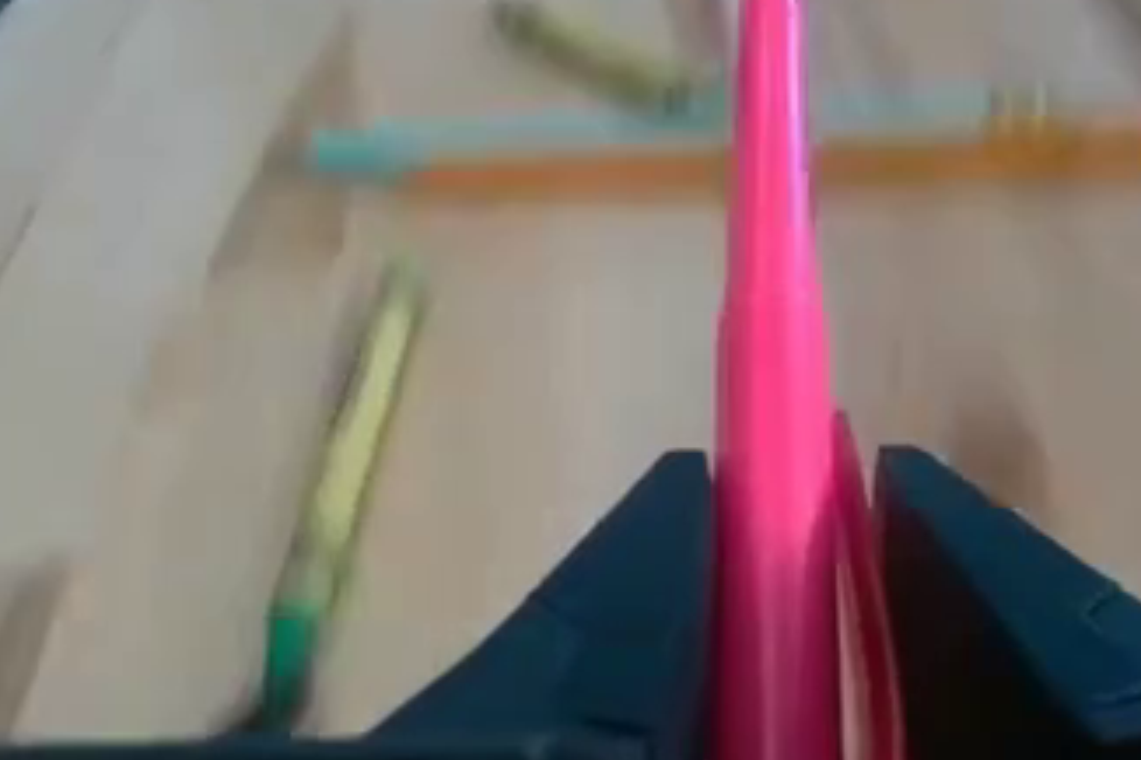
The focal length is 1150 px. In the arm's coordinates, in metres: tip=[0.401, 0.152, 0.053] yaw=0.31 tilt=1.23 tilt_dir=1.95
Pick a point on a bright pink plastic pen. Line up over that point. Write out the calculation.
Bright pink plastic pen: pixel (768, 264)
Where the gripper would land: (777, 498)
Error right in the picture ≈ 0.002 m
Error up in the picture ≈ 0.029 m
Picture right, in the arm's axes = (cos(yaw), sin(yaw)) = (cos(0.31), sin(0.31)) = (0.952, 0.305)
Picture up, in the arm's axes = (-sin(yaw), cos(yaw)) = (-0.305, 0.952)
Move = error right × picture right + error up × picture up = 0.002 × (0.952, 0.305) + 0.029 × (-0.305, 0.952) = (-0.007, 0.028) m
Goal = tip + move = (0.401, 0.152) + (-0.007, 0.028) = (0.394, 0.180) m
Distance to move = √((-0.007)² + 0.028²) = 0.029 m
Lined up already (within 0.02 m)? 0.029 ≥ 0.02, so no
